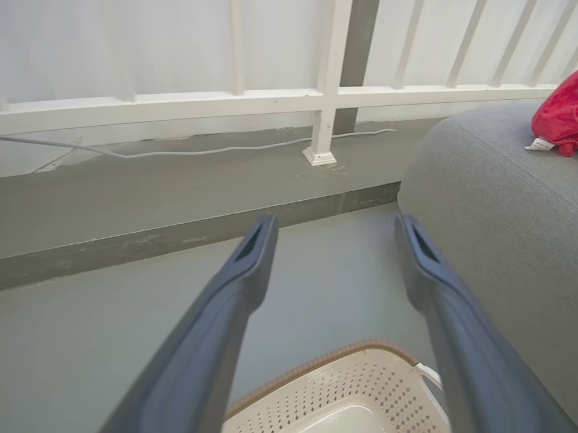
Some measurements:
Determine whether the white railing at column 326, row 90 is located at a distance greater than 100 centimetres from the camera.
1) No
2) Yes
1
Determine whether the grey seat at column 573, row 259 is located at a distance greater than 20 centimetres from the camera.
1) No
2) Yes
2
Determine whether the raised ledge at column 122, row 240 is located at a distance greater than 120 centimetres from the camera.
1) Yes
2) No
2
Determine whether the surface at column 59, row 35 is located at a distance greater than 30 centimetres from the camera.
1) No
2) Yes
2
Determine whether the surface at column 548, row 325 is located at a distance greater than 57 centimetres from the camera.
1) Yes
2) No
2
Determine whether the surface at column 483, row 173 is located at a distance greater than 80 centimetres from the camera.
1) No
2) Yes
1
